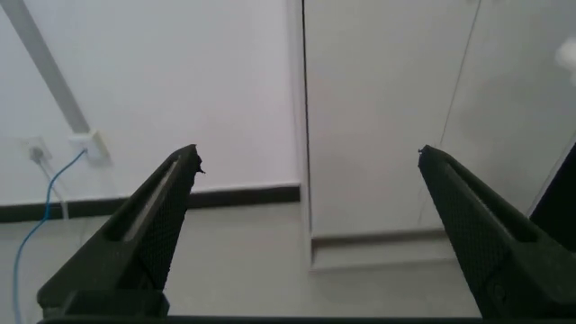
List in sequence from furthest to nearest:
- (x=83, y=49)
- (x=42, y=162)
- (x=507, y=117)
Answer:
(x=42, y=162) → (x=83, y=49) → (x=507, y=117)

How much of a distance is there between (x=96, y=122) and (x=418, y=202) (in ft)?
2.472

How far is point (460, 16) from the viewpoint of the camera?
382 mm

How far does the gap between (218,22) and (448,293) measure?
753 mm

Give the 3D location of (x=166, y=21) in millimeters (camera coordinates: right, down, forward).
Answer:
(-245, -297, 601)

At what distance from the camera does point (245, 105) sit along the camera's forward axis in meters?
0.703

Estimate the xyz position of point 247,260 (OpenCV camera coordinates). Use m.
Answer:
(-0.095, 0.232, 0.725)

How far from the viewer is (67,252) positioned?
0.784 m

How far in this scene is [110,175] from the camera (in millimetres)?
799

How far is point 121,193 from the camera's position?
828mm

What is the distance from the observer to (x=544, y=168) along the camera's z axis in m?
0.531

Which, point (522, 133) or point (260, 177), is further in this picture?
point (260, 177)

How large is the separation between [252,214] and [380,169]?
43.1cm

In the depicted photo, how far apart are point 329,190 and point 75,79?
61.3cm

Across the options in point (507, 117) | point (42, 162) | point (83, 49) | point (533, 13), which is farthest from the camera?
point (42, 162)

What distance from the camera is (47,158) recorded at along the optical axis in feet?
2.507

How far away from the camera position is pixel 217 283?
0.684 metres

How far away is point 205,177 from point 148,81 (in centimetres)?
28.2

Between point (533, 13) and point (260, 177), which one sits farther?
point (260, 177)

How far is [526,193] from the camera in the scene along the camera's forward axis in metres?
0.567

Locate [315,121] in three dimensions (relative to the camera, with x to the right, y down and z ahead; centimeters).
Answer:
(4.6, -6.8, 45.5)

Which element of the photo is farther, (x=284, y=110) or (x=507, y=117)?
(x=284, y=110)

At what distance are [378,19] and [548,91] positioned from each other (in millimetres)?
303
